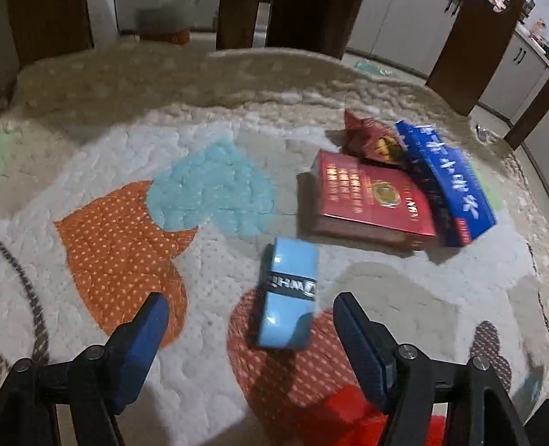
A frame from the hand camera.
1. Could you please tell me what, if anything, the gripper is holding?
Nothing; the gripper is open
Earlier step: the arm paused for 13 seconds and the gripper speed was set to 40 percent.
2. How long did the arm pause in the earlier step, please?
13 seconds
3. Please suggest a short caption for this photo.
Assorted items on patterned fabric
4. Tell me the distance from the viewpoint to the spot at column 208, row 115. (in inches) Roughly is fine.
approximately 9in
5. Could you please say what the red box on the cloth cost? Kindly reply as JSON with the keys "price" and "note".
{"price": null, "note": "The price can't be told from the photo."}
